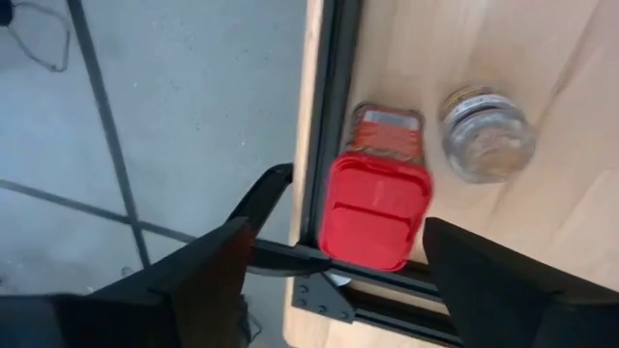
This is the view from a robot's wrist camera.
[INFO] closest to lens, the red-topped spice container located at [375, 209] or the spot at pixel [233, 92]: the red-topped spice container located at [375, 209]
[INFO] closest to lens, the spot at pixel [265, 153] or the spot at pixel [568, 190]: the spot at pixel [568, 190]
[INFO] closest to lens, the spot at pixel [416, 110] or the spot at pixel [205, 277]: the spot at pixel [205, 277]
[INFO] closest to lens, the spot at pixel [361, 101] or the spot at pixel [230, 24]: the spot at pixel [361, 101]
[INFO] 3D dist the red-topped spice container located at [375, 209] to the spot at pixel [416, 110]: 8.3 centimetres
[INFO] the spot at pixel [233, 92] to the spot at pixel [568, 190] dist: 115.9 centimetres
